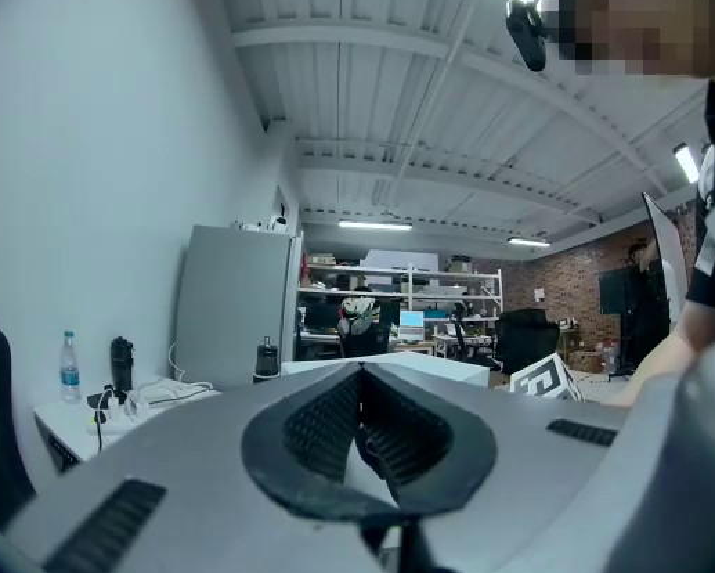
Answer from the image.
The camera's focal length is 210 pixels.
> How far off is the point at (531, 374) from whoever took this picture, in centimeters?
18.3
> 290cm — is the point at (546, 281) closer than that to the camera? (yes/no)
no
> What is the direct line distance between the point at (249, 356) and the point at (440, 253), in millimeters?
4136
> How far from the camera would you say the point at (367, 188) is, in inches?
114.5
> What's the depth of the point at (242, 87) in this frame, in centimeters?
99.8
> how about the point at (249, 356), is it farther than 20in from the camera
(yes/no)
yes
